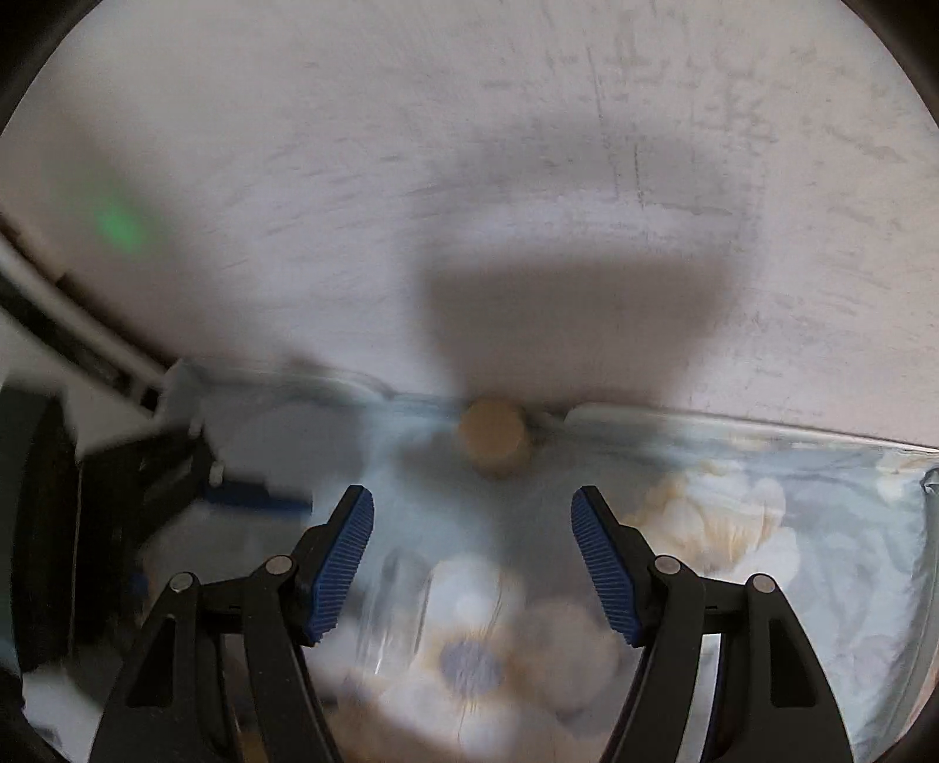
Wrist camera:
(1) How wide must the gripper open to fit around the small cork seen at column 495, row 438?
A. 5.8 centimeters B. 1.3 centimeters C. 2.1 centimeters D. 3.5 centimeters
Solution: D.
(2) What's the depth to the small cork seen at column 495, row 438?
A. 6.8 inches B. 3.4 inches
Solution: A.
